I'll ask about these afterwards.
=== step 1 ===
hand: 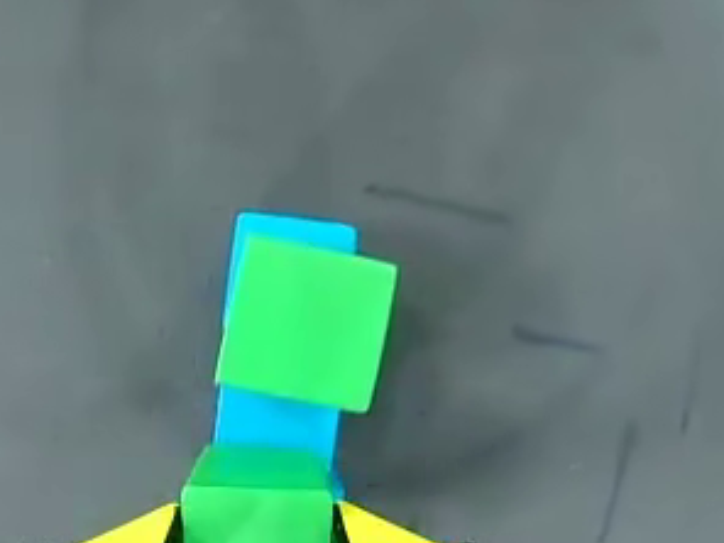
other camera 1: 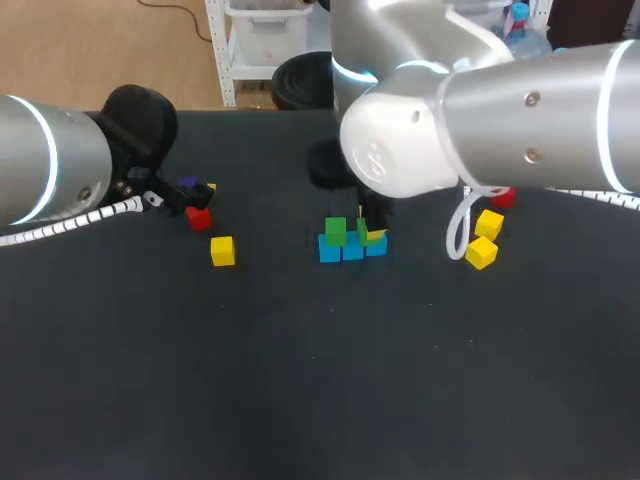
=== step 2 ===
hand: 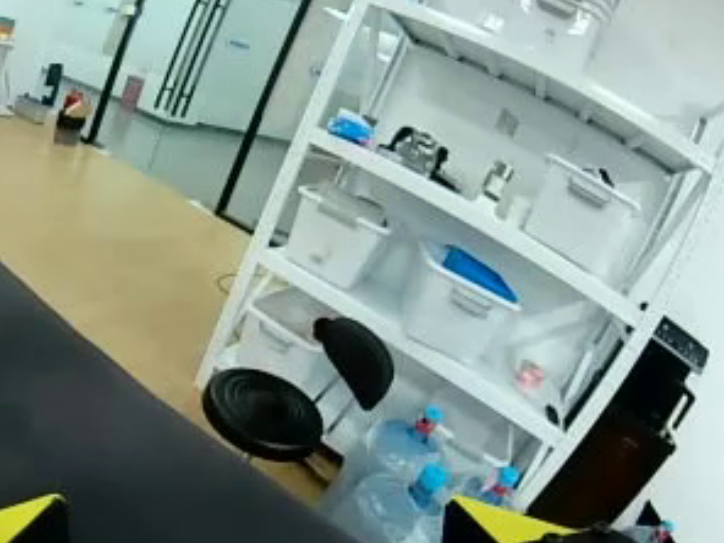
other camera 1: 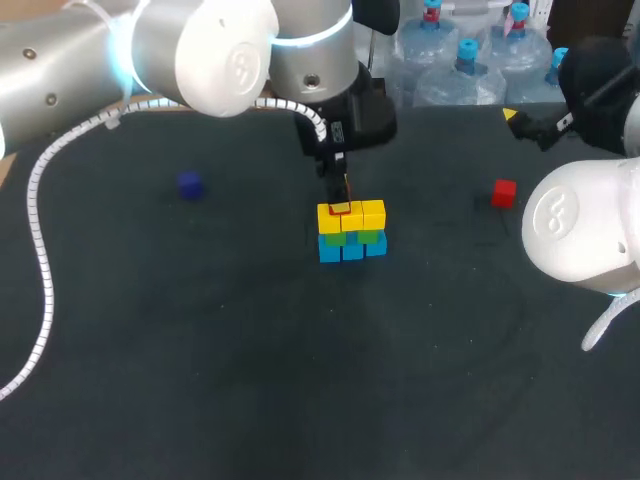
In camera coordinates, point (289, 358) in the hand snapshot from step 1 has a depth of 0.094 m.
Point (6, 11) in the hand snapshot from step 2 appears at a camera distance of 3.135 m.
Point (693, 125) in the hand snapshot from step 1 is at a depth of 0.189 m.
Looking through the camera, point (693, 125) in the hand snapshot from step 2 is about 1.516 m away.
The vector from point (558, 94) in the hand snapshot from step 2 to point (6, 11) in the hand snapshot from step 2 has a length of 4.175 m.
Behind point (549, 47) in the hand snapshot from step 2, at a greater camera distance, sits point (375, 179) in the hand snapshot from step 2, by 0.606 m.
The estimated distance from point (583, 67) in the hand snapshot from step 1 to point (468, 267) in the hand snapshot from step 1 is 0.097 m.
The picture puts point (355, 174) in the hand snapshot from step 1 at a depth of 0.159 m.
